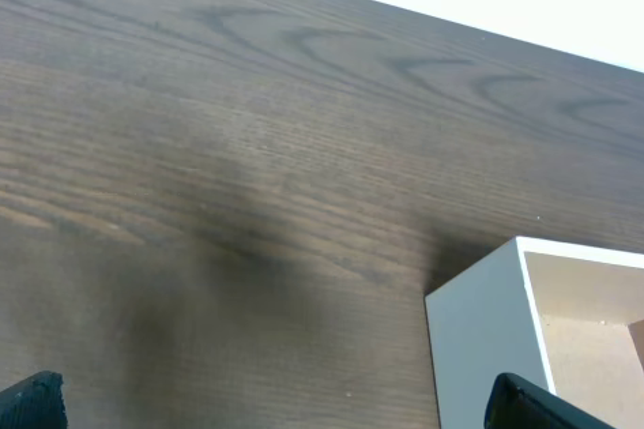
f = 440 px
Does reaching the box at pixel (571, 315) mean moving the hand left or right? right
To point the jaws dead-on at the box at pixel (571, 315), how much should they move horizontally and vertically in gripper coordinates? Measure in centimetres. right by 24 cm, then down by 13 cm
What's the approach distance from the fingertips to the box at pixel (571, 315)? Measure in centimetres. approx. 21 cm
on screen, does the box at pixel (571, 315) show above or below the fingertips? above
